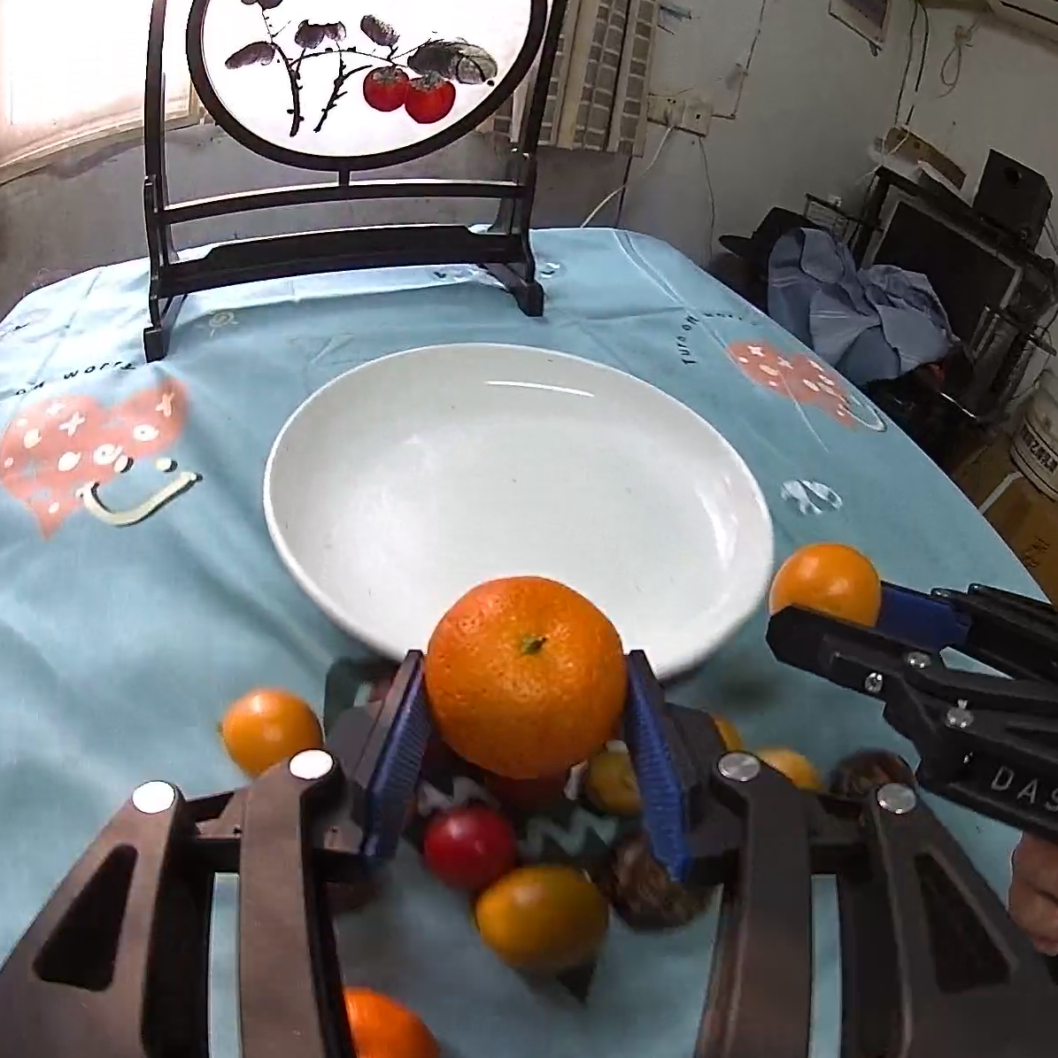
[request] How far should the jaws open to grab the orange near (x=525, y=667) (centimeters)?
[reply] Maybe 4.2 centimeters.
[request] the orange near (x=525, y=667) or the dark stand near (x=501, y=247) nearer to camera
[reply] The closer one is the orange.
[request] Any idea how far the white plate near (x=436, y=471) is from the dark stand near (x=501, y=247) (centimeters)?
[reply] Looks like 31.1 centimeters.
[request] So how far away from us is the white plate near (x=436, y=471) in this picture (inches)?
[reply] The depth is 11.8 inches.
